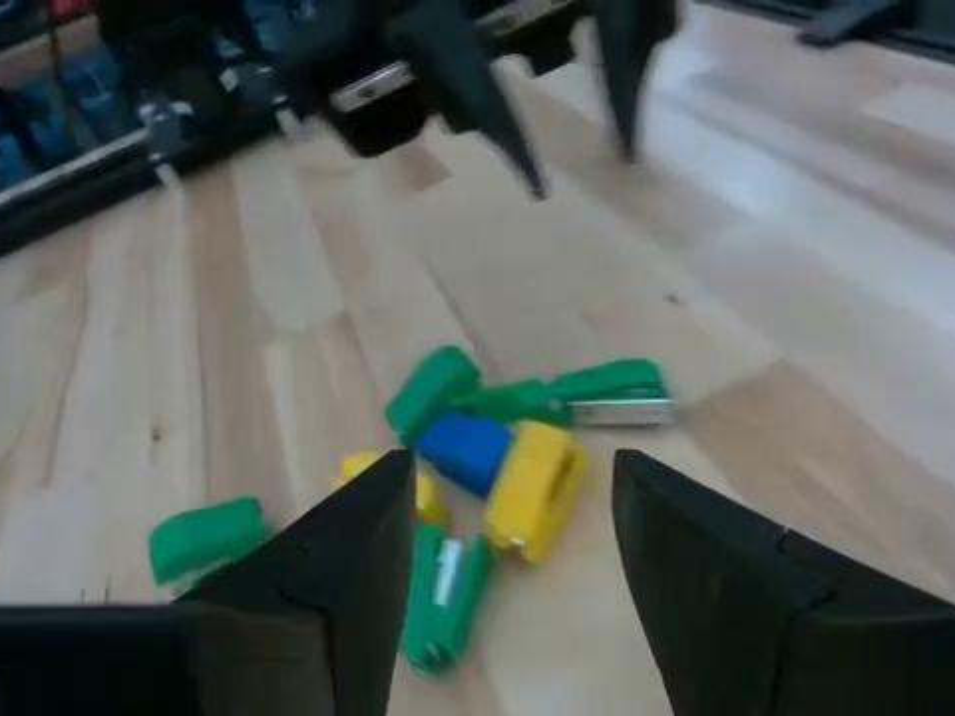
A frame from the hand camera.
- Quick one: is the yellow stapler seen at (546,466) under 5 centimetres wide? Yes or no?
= Yes
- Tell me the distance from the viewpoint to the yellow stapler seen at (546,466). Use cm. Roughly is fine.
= 19
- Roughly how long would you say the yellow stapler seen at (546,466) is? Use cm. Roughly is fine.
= 4
